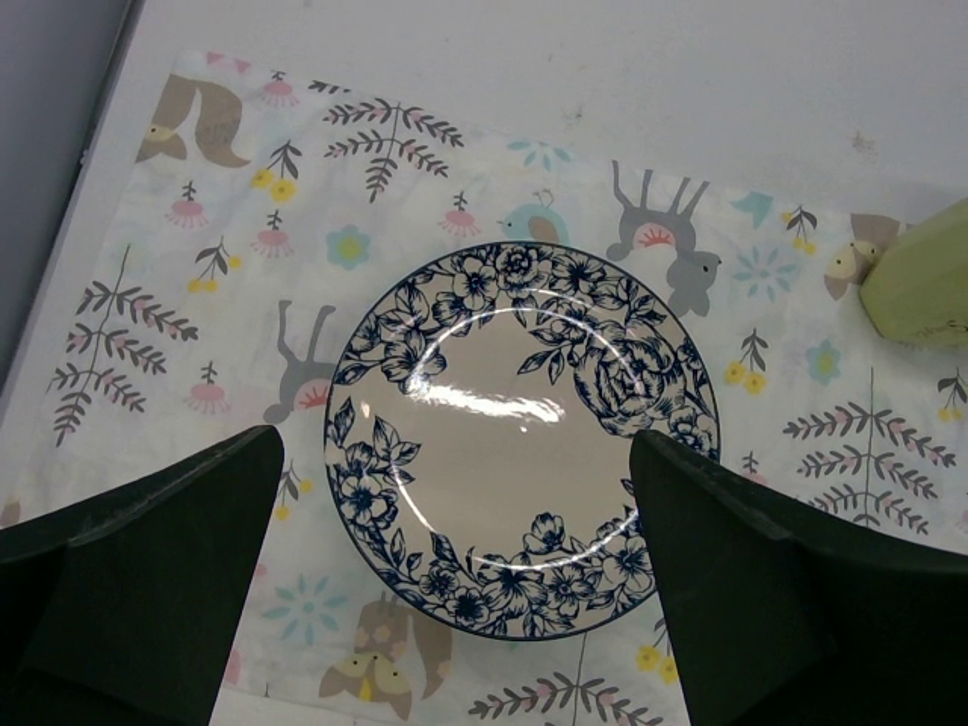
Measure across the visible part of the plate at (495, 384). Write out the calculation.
Real size ≈ 21.3 cm
Edges: (431, 614), (600, 259)
Size in pixels = √((600 - 431)² + (614 - 259)²) = 393 px
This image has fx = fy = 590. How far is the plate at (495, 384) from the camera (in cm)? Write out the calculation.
Depth = focal length · real size / size in pixels = 590 · 21.3 / 393 = 32.0 cm
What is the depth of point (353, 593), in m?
0.32
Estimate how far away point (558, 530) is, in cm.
32.6
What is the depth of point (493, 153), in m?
0.37
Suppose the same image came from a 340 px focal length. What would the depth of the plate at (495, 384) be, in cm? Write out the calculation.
Depth = focal length · real size / size in pixels = 340 · 21.3 / 393 = 18.4 cm
